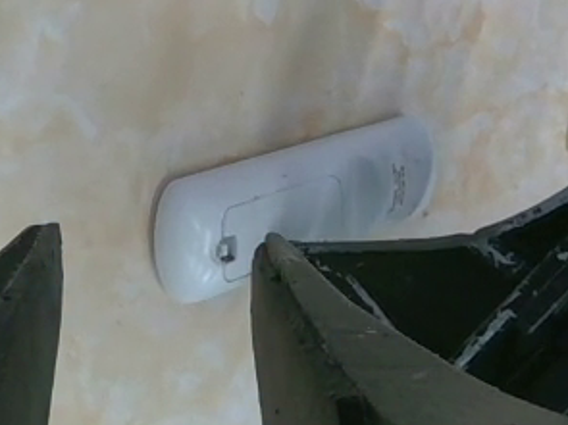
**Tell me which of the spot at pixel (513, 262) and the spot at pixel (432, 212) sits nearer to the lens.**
the spot at pixel (513, 262)

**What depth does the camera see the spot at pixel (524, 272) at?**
24.6 cm

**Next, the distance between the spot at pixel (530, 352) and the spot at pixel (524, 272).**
2.2 cm

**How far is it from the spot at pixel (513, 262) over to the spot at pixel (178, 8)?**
13.3 cm

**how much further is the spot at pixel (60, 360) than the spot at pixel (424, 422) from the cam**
20.6 cm

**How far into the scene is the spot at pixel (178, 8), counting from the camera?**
27.8 cm

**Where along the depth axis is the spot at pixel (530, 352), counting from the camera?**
24.5 cm

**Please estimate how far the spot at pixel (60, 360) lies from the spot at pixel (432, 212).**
20.5 cm

